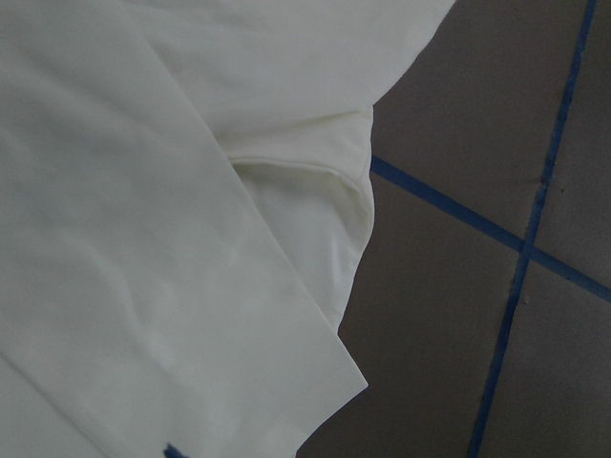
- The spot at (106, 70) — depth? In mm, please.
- 201 millimetres
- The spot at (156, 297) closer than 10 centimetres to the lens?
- no
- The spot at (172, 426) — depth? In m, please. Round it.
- 0.21 metres
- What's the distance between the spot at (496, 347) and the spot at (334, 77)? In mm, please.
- 216 millimetres
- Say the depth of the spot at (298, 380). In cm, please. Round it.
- 24 centimetres
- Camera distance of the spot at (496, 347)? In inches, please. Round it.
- 12 inches
